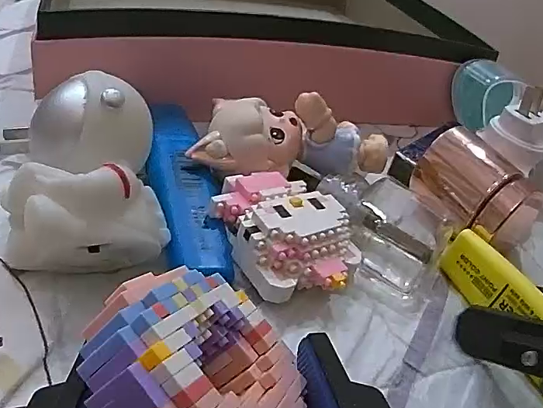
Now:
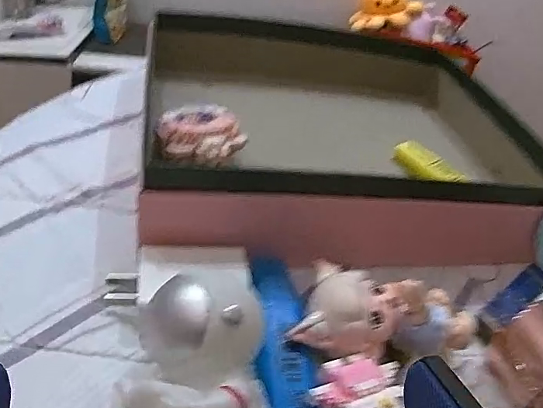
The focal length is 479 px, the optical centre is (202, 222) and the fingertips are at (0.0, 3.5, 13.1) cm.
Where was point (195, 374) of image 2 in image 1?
[76, 164]
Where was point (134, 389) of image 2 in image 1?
[13, 183]
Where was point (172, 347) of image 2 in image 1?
[54, 148]
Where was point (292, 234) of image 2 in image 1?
[192, 83]
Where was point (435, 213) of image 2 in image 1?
[340, 60]
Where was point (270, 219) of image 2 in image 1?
[167, 65]
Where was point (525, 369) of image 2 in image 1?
[455, 192]
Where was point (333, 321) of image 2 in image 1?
[231, 136]
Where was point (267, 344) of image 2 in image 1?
[159, 155]
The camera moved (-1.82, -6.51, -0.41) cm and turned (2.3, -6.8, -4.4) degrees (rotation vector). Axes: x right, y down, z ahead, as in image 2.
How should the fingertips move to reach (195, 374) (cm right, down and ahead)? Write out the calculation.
In image 1: (76, 164)
Lens distortion: small
Without the rotation = (76, 164) rotated by (-2.3, 6.8, 4.4) degrees = (139, 177)
Parallax in y = 177 − 374 = -197 px
Pixels from centre = 177 − 222 = -45 px
Depth = (focal length × move down − pixels from centre × move ahead) ÷ parallax = (479 × (-6.51) − (-45) × (-0.41)) ÷ (-197) = (-3118.29 − 18.45) ÷ (-197) = -3136.74 ÷ (-197) = 15.9 cm
Right of the camera ≈ -0.2 cm
Down from the camera ≈ 5.2 cm
From the fingertips = (right, down, depth) − fingertips = (-0.2, 5.2, 15.9) − (0.0, 3.5, 13.1) = (-0.2, 1.7, 2.8) cm
Between the fingers? no
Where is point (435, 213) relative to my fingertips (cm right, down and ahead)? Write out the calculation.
In image 1: (340, 60)
Lens distortion: too large to triangulate
Depth ≈ 23.4 cm
Right of the camera ≈ 12.5 cm
Down from the camera ≈ -0.5 cm
From the fingertips = (right, down, depth) − fingertips = (12.5, -0.5, 23.4) − (0.0, 3.5, 13.1) = (12.5, -4.0, 10.3) cm
Between the fingers? no
